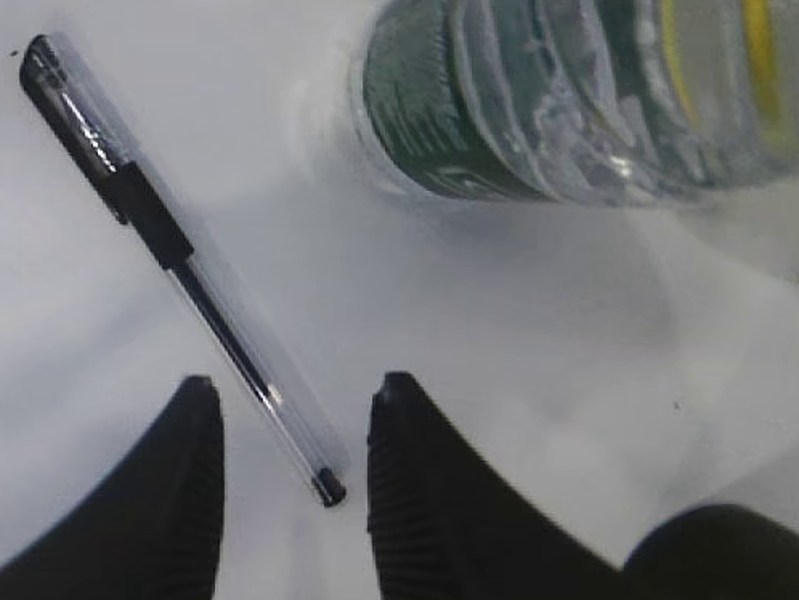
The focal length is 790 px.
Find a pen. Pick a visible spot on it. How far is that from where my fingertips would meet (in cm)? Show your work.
Where the fingertips would meet: pixel (294, 398), depth ≈ 12.1 cm
Pen: pixel (58, 93), depth ≈ 21.3 cm
Forward = object depth - fingertip depth = 21.3 - 12.1 = 9.2 cm
Right of the fingertips ≈ -6.4 cm
Down from the fingertips ≈ -6.3 cm
Total distance = √(forward² + right² + down²) = √(9.2² + (-6.4)² + (-6.3)²) = 12.9 cm
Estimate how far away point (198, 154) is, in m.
0.22
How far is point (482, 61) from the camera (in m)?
0.14
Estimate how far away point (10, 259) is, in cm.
21.2
